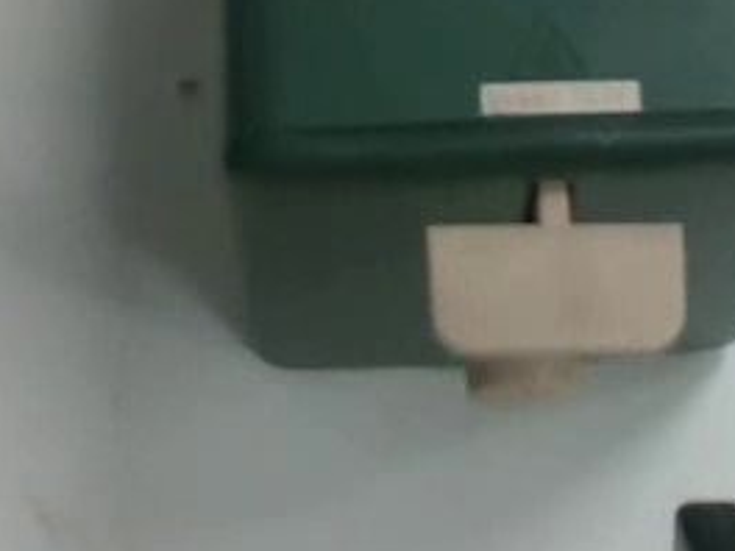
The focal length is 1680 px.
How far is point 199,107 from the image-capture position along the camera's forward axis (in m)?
0.484

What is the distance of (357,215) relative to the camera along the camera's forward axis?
1.107 ft

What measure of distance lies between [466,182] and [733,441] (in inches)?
6.55

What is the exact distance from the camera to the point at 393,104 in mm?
312

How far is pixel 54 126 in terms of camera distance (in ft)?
1.583

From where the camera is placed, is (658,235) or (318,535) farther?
(318,535)

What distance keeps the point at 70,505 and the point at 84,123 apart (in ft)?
0.358

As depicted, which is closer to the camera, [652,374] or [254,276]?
[254,276]

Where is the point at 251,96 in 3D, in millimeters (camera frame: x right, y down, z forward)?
(-22, -34, 317)

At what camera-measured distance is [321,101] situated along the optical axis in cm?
31.3

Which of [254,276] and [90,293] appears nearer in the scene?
[254,276]

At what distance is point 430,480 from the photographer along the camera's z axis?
449 mm

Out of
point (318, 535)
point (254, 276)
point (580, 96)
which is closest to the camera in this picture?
point (580, 96)

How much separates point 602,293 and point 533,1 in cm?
5.7

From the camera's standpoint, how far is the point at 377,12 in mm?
318

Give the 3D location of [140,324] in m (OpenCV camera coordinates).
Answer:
(-0.062, 0.013, 0.464)

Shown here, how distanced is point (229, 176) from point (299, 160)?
17 millimetres

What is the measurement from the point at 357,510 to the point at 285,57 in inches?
6.59

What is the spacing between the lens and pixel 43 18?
1.620 ft

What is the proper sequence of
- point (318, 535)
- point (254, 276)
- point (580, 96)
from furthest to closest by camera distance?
point (318, 535), point (254, 276), point (580, 96)

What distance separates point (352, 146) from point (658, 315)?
0.216ft

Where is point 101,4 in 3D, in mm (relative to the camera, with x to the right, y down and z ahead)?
(-77, -79, 495)

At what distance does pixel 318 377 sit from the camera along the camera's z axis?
0.458 metres
